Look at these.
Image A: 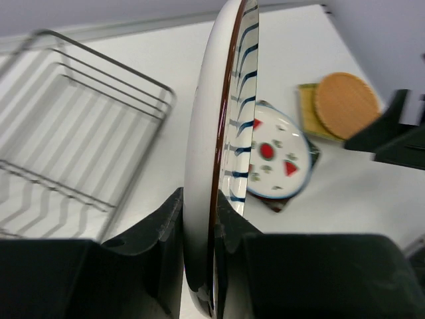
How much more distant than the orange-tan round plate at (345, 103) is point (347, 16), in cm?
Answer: ~13.9 cm
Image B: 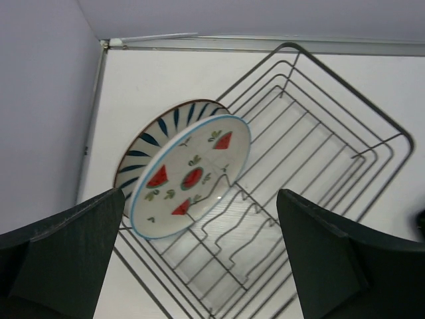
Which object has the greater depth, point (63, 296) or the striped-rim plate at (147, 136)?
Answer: the striped-rim plate at (147, 136)
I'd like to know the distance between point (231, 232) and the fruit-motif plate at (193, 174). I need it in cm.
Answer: ~14.6 cm
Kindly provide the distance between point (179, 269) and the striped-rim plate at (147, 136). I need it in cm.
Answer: ~23.6 cm
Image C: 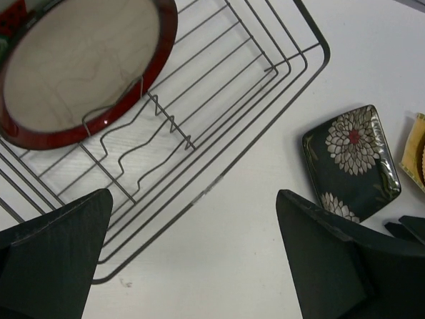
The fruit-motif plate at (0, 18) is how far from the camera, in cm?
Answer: ~17.3 cm
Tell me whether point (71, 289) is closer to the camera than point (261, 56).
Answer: yep
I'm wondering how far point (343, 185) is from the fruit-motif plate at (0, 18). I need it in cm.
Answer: ~52.1 cm
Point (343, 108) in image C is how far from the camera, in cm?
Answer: ~53.2 cm
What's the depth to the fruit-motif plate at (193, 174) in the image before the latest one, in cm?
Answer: ~34.8 cm
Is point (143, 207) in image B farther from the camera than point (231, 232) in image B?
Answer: nope
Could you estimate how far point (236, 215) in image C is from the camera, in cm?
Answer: ~43.4 cm
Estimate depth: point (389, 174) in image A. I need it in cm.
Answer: ~65.1 cm
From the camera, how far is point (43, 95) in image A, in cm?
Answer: ~49.1 cm
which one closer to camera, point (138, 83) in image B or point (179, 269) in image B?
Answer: point (179, 269) in image B
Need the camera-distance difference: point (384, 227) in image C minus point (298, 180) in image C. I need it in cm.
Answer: ~7.3 cm
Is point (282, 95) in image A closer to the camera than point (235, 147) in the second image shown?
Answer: nope
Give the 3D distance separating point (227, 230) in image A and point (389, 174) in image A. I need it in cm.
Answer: ~72.2 cm
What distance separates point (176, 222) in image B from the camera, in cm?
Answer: ~40.0 cm
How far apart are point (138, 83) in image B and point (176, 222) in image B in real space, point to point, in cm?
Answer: ~29.3 cm
